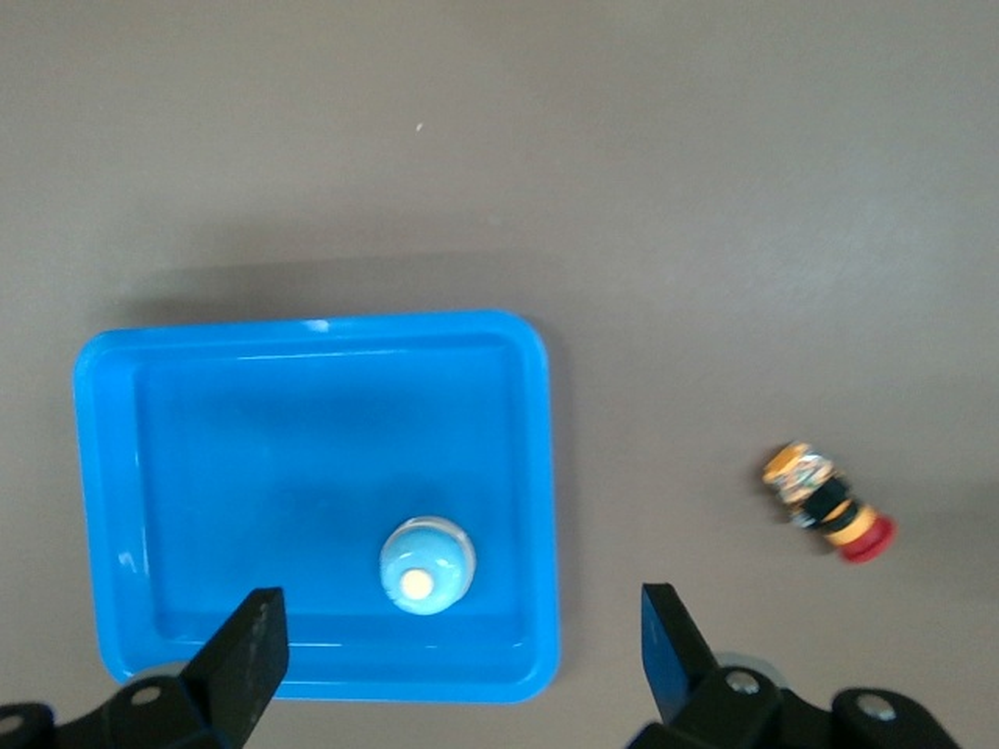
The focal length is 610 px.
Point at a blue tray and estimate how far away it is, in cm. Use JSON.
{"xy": [258, 453], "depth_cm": 43.3}
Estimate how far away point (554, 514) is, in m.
0.416
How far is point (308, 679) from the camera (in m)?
0.423
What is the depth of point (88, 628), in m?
0.463
